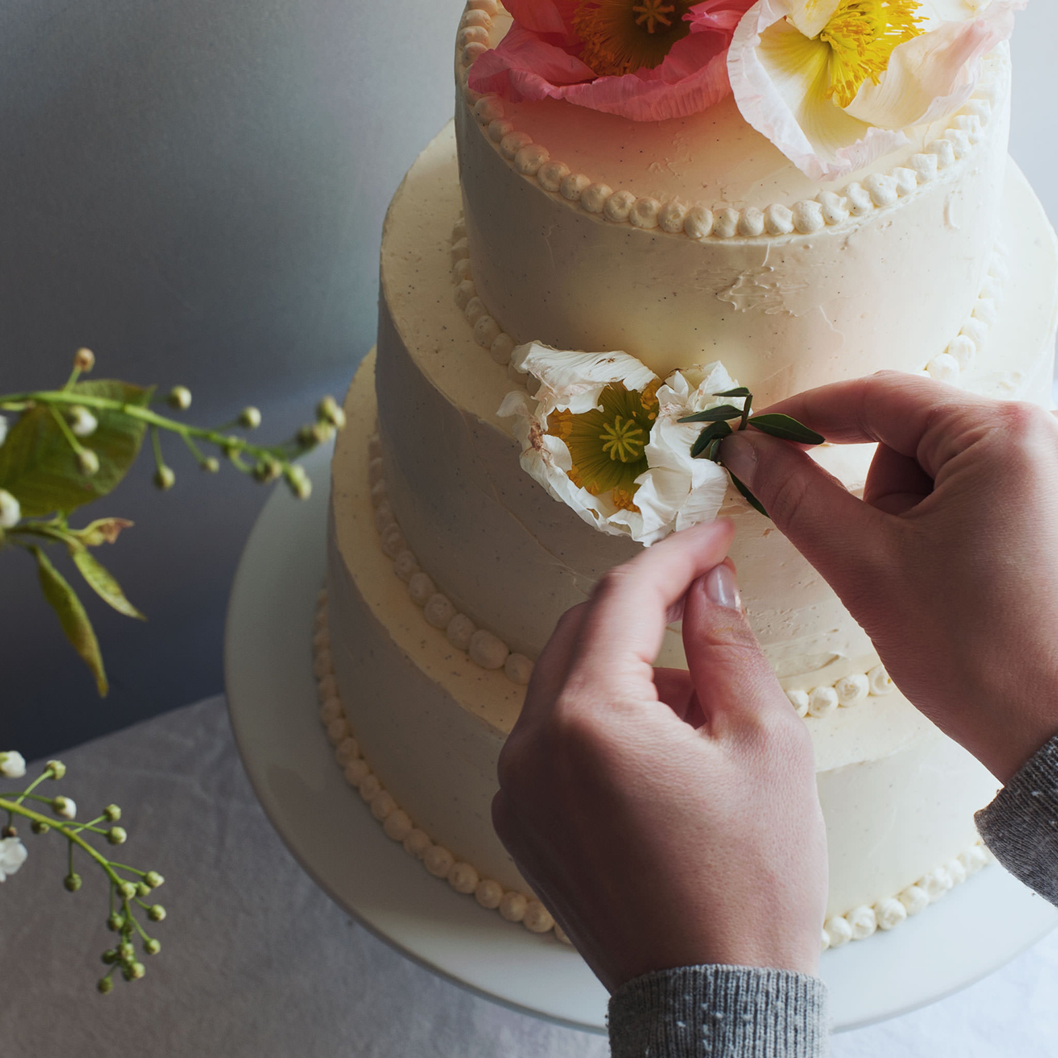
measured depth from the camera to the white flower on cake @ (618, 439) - 474 mm
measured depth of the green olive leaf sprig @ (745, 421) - 468 mm
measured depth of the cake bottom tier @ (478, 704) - 553 mm
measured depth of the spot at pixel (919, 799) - 561 mm
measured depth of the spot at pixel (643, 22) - 459 mm
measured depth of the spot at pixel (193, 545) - 811 mm
